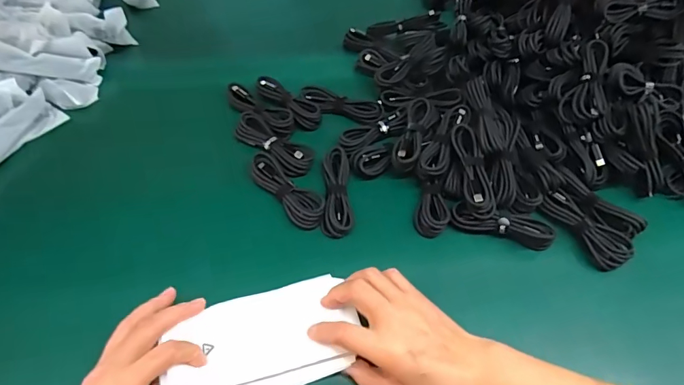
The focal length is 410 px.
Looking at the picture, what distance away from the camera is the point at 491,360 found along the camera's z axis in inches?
12.84

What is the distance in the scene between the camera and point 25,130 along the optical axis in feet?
1.64

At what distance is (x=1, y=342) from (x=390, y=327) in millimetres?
634

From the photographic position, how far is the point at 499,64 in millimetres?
541

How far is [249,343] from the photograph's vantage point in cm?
36.6

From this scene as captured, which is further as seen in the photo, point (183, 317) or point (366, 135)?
point (366, 135)

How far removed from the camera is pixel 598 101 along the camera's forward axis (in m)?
0.48

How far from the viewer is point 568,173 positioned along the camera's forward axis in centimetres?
47.2

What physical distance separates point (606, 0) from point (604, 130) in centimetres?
18.2

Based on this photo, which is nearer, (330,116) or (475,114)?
(475,114)

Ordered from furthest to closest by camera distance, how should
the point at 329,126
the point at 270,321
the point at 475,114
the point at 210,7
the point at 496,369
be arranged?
the point at 210,7 > the point at 329,126 > the point at 475,114 > the point at 270,321 > the point at 496,369

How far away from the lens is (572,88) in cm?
50.2

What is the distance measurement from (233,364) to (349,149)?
0.870 ft

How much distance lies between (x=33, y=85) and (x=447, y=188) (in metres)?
0.54

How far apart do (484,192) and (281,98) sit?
0.921 feet

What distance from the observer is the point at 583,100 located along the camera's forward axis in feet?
1.58

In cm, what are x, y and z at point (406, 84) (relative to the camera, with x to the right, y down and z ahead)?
(8.8, -14.7, 55.9)

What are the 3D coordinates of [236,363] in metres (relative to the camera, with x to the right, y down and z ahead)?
(-0.092, 0.148, 0.356)

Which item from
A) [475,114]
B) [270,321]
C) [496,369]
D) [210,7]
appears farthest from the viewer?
[210,7]

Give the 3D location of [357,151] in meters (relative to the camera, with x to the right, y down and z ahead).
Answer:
(0.019, -0.050, 0.495)

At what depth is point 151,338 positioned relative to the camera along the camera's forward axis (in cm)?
33.2

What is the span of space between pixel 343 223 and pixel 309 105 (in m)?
0.17

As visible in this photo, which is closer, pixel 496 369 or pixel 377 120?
pixel 496 369
